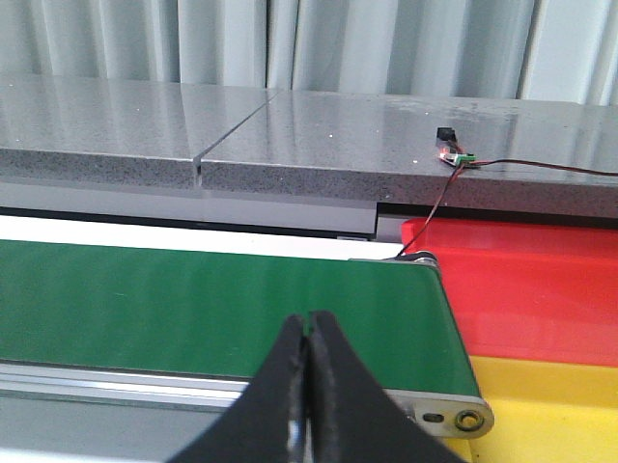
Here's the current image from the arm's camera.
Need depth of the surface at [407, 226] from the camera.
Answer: Roughly 57.5 centimeters
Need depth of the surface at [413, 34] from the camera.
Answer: Roughly 114.7 centimeters
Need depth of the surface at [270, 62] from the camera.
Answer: Roughly 115.6 centimeters
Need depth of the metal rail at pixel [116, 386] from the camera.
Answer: Roughly 28.3 centimeters
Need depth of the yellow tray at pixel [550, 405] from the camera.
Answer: Roughly 35.4 centimeters
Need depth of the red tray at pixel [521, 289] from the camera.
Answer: Roughly 50.8 centimeters
